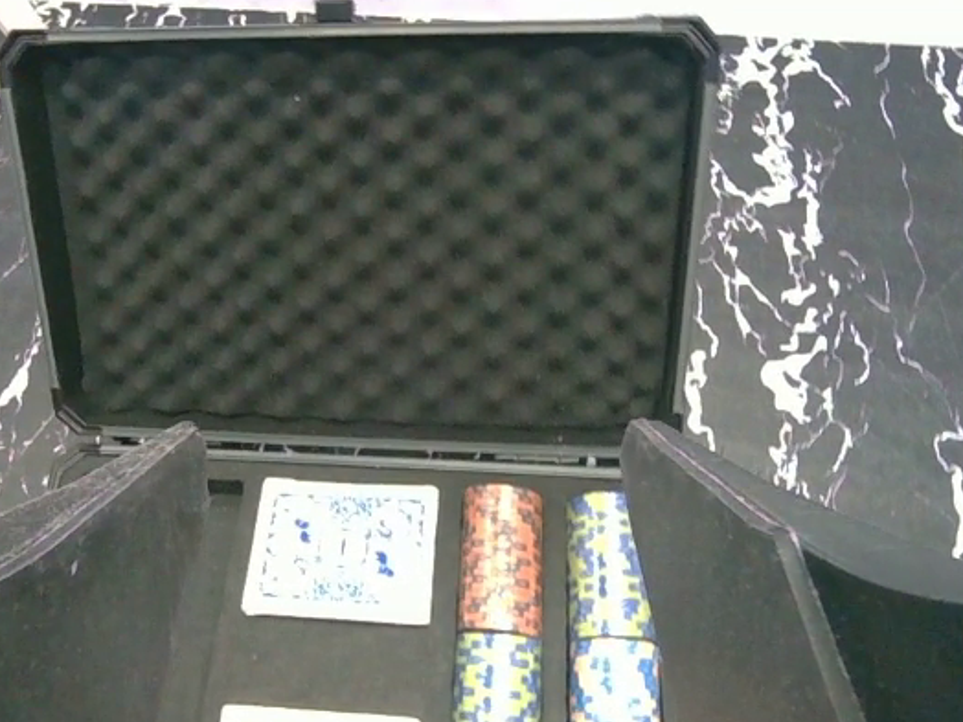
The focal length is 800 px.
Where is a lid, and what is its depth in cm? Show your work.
Pixel: (372, 234)
Opposite edges: (34, 212), (689, 235)
Apparent size = √((689 − 34)² + (235 − 212)²) = 655 px
Physical size ≈ 32.7 cm
Distance = focal length × physical size ÷ apparent size = 800 × 32.7 ÷ 655 = 39.9 cm
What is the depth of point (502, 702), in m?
0.343
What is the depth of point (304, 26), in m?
0.356
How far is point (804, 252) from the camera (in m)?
0.510
